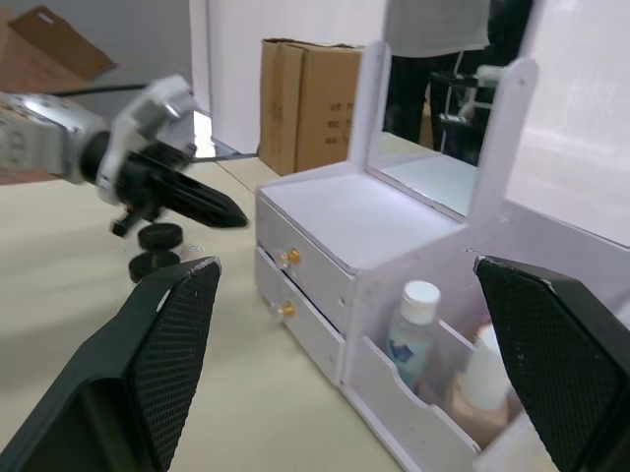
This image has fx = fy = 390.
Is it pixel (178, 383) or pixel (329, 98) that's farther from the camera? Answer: Pixel (329, 98).
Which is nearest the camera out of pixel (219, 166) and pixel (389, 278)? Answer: Pixel (389, 278).
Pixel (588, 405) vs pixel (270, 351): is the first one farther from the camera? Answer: No.
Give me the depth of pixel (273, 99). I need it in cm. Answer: Around 68.6 centimeters.
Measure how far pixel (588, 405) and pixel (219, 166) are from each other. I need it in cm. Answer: Around 73.6 centimeters.
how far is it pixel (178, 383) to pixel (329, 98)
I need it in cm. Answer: Around 61.9 centimeters.
